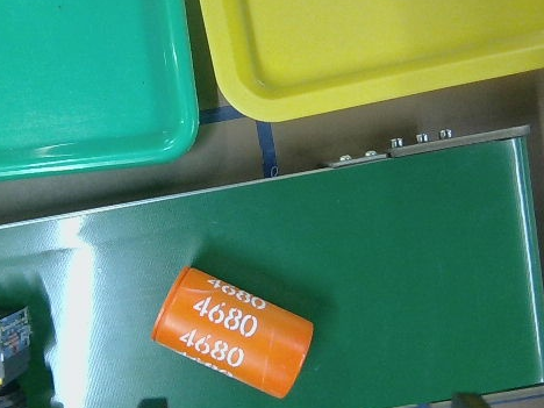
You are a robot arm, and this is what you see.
Query: Estimate the camera's range to pixel [5, 70]. In millimeters, please. Number only.
Result: 371
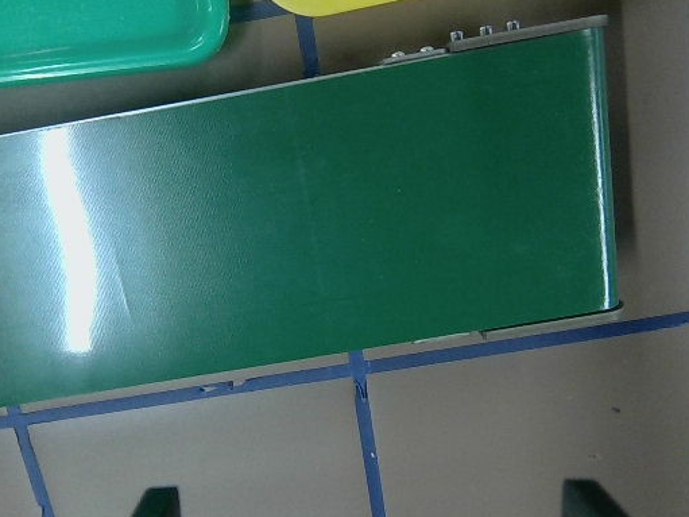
Query: Estimate the camera's range to pixel [514, 377]. In millimeters, please. Number only.
Result: 436
